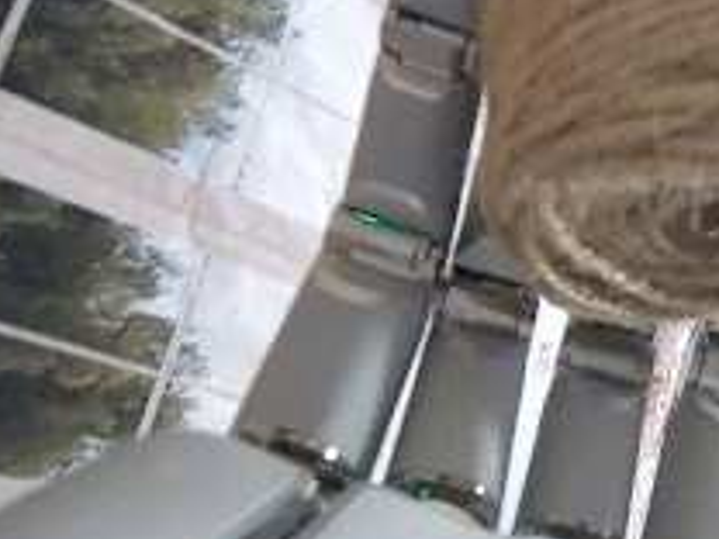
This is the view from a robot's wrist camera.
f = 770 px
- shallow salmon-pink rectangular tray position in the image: not found
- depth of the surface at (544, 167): 8.3 cm
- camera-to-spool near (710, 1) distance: 7.4 cm
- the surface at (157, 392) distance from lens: 55.8 cm
